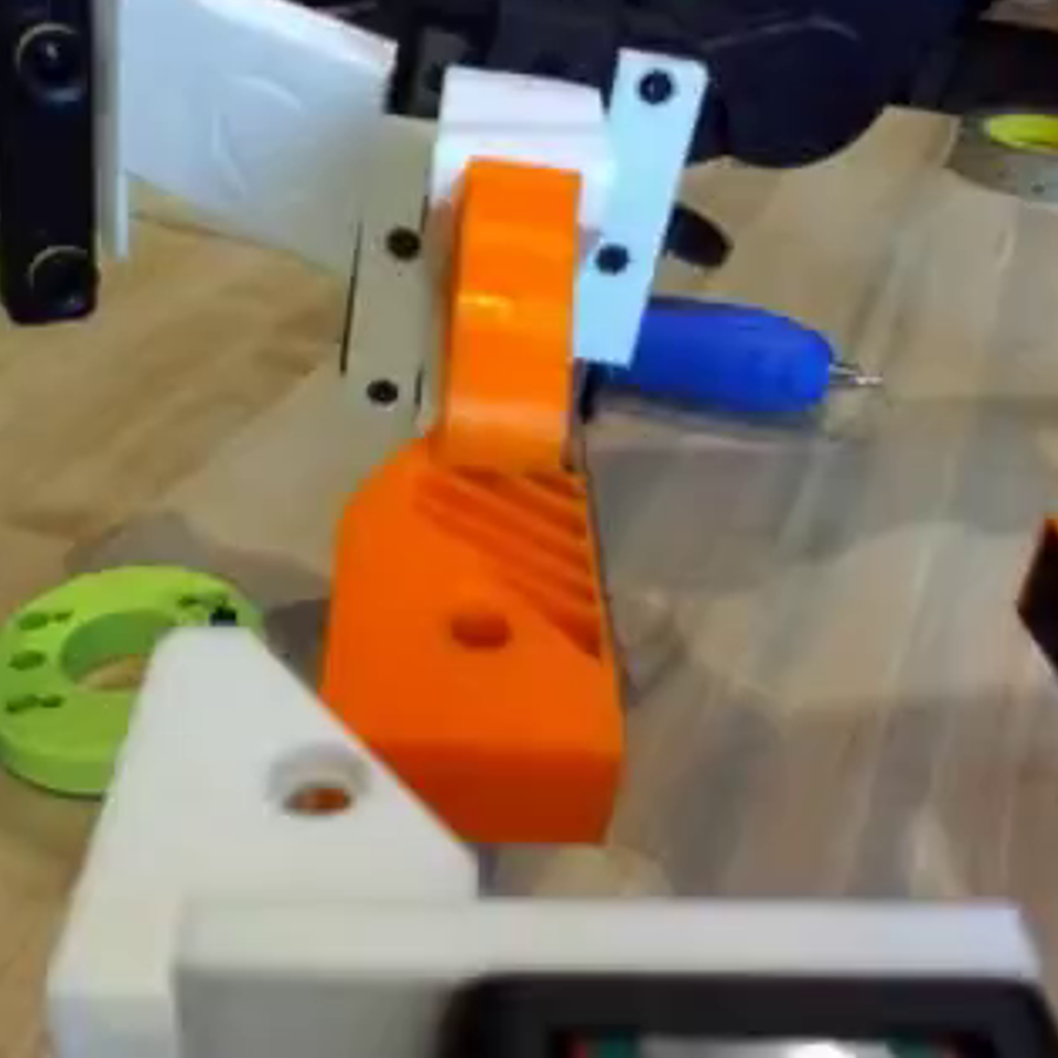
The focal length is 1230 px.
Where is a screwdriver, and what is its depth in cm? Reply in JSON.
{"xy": [729, 355], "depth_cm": 52.2}
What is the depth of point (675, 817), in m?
0.359
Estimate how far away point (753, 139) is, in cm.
35.4
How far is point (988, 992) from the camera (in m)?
0.107
